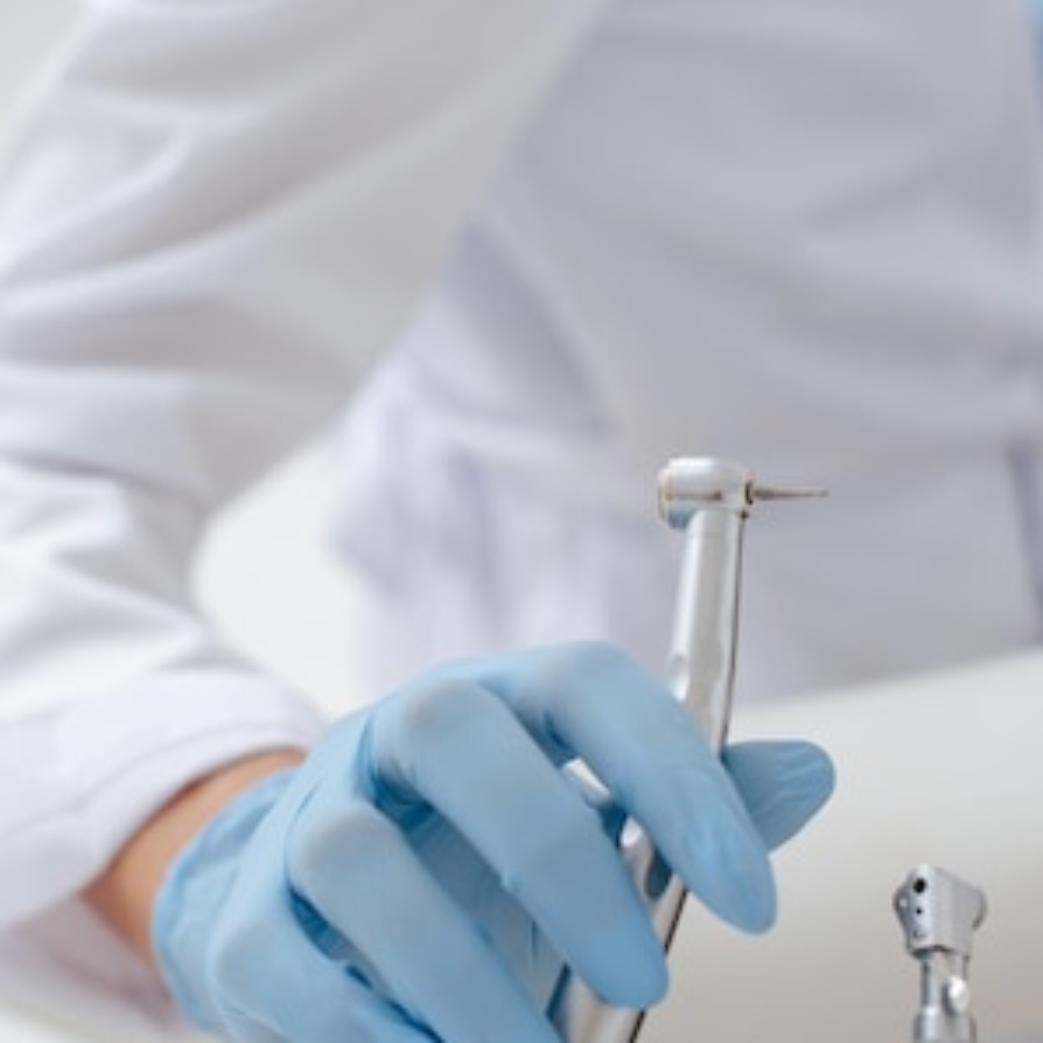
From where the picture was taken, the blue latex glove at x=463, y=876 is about 67.9 cm away.
